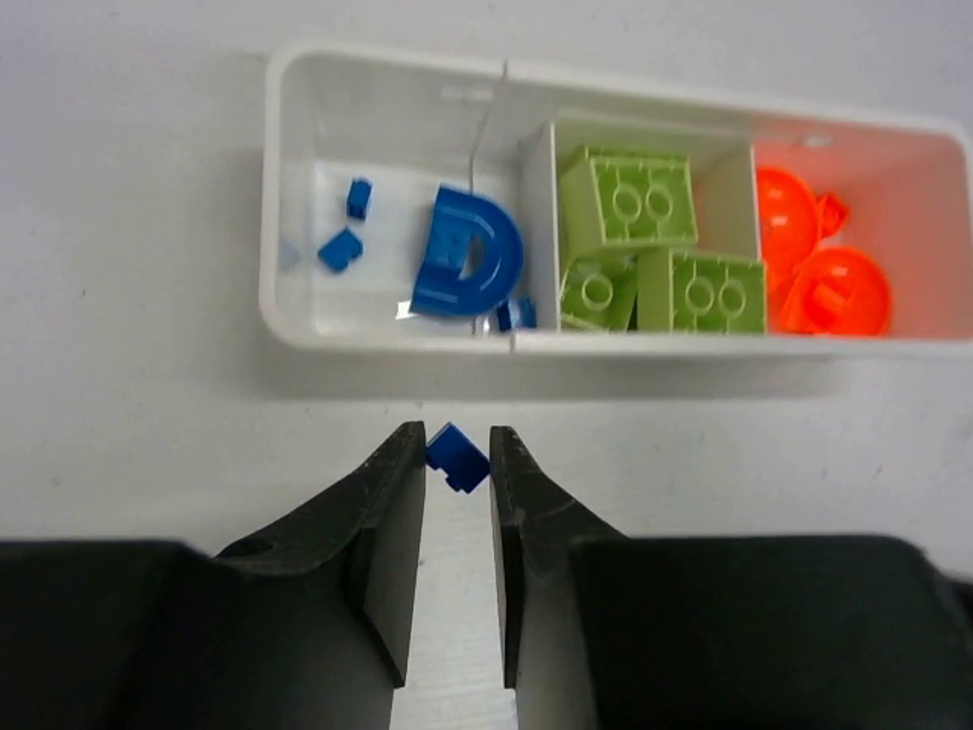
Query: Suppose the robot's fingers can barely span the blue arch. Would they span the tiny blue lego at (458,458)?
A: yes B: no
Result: A
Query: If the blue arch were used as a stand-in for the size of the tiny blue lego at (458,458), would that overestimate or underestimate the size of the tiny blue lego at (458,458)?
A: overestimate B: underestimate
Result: A
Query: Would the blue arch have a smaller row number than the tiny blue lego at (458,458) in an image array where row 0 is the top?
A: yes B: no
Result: A
